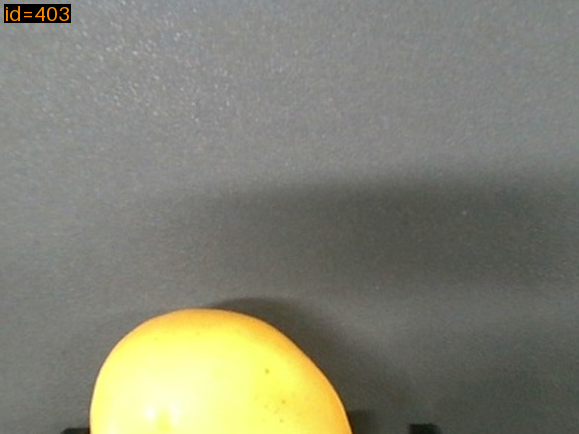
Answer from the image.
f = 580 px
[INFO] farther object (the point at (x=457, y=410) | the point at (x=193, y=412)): the point at (x=457, y=410)
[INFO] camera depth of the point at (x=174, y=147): 0.154 m
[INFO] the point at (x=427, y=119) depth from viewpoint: 0.151 m
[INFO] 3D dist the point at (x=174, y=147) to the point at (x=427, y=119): 0.066 m
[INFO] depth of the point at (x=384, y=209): 0.154 m
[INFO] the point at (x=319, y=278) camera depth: 0.157 m
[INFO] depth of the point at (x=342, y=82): 0.150 m
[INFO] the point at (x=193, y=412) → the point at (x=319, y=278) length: 0.055 m
